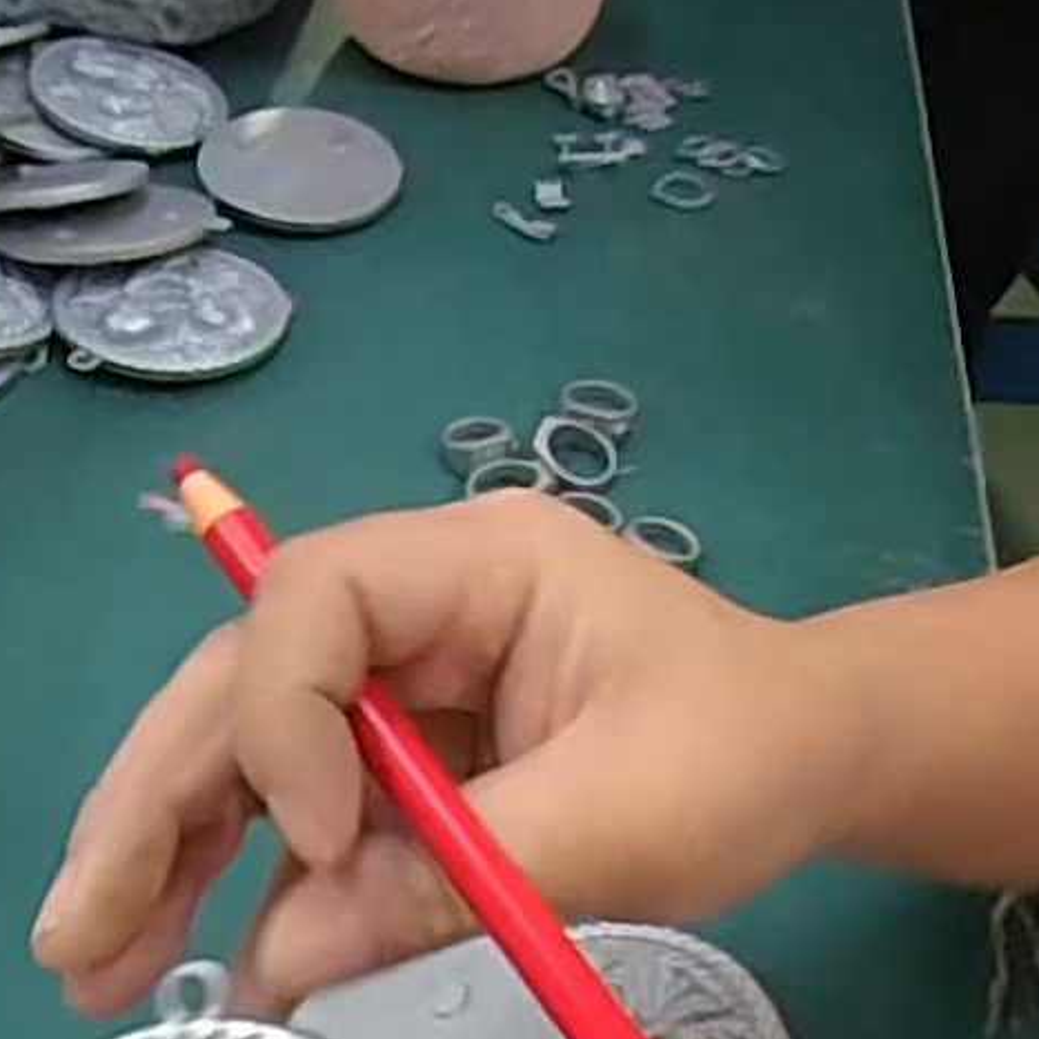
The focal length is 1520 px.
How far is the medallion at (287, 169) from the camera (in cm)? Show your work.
Opposite edges: (196, 169), (404, 169)
Physical span ≈ 7.9 cm
Apparent span = 404 - 196 = 208 px
Depth = focal length · physical span / apparent span = 1520 · 7.9 / 208 = 57.7 cm
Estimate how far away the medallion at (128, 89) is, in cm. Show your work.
Opposite edges: (27, 82), (228, 116)
Physical span ≈ 8.0 cm
Apparent span = √((228 - 27)² + (116 - 82)²) = 204 px
Depth = focal length · physical span / apparent span = 1520 · 8.0 / 204 = 59.6 cm
